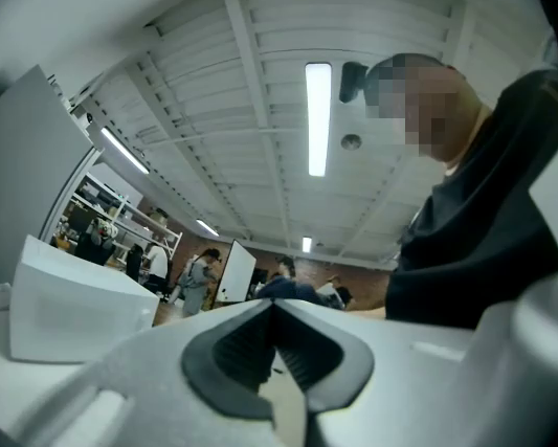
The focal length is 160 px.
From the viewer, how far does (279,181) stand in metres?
2.322

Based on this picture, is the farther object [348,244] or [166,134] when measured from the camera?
[348,244]

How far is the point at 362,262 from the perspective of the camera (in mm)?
4491

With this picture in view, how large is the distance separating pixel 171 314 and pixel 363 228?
10.639 feet

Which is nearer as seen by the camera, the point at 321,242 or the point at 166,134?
the point at 166,134

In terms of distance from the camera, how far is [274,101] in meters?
1.358

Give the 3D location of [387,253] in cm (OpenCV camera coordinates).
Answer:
(308.1, 84.4, 401.0)

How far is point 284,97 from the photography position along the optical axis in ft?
4.318

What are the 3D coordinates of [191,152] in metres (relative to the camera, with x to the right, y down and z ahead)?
(-1.392, -1.158, 2.179)

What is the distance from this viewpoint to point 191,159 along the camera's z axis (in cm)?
222.4

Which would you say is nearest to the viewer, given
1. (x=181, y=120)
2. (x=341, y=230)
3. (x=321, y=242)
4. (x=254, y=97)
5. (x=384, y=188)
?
(x=254, y=97)

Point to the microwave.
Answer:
[75, 297]

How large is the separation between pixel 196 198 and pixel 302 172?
9.306 ft

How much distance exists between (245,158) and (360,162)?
62.19 inches

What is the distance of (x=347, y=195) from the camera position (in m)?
2.461

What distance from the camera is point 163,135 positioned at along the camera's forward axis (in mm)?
1905

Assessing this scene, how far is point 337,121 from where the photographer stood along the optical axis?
56.99 inches

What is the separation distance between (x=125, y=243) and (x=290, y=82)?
537.6cm
